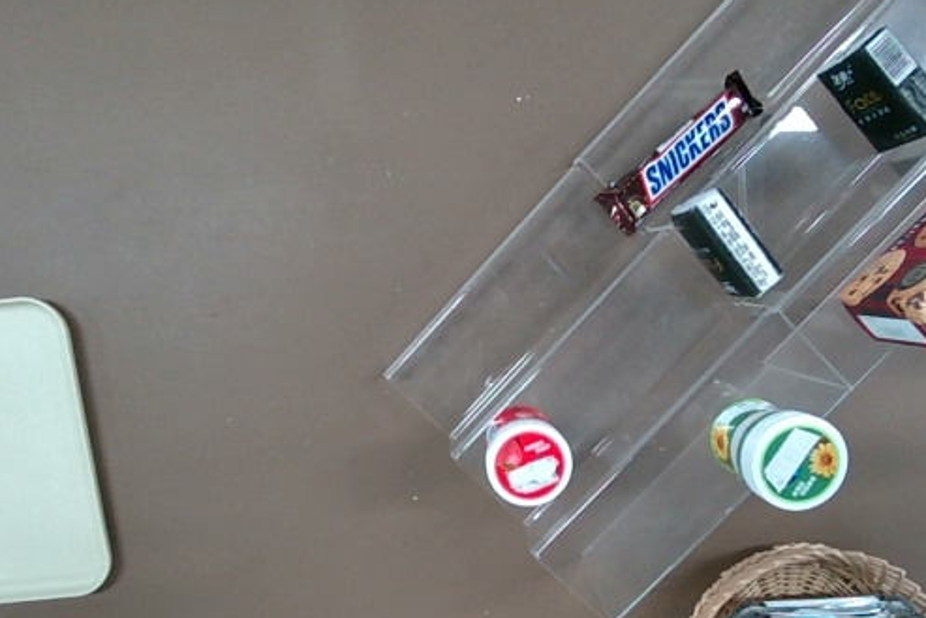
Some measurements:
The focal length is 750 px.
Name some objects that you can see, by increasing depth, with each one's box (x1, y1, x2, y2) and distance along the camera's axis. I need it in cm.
white container with sunflower label: [710, 398, 849, 511]; 38.7 cm
white container with red label: [485, 406, 573, 507]; 43.5 cm
small black box: [671, 190, 783, 299]; 43.6 cm
chocolate bar: [595, 71, 763, 235]; 49.7 cm

